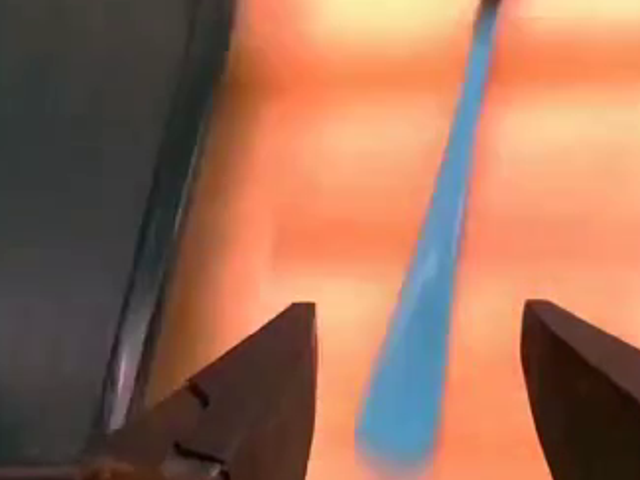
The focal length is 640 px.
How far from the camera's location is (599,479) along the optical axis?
77 millimetres

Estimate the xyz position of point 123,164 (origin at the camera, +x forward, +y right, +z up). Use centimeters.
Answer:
(19.2, -5.8, 2.3)

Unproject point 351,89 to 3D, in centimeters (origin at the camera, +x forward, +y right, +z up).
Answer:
(17.3, 0.9, 4.1)

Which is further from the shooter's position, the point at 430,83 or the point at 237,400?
the point at 430,83

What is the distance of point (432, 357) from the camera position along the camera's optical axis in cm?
15.7

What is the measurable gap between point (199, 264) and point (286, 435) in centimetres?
10.7

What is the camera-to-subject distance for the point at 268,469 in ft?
0.24

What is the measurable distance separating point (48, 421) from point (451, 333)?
0.12 metres

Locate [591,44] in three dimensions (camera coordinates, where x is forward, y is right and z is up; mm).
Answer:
(153, 67, 49)

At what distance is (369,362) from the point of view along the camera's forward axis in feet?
0.53

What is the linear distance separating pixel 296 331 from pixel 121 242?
112mm

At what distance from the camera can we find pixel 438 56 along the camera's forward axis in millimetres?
166

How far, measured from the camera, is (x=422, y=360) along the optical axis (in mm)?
158

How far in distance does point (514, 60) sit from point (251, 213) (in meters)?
0.08

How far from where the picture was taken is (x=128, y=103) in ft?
0.64

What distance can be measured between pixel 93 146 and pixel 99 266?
37 mm

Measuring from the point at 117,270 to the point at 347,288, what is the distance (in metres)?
0.07

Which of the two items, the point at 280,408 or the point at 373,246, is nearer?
the point at 280,408

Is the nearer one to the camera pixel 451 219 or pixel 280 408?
pixel 280 408

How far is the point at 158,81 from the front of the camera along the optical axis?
0.625ft

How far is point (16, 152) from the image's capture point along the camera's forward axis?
0.21 metres
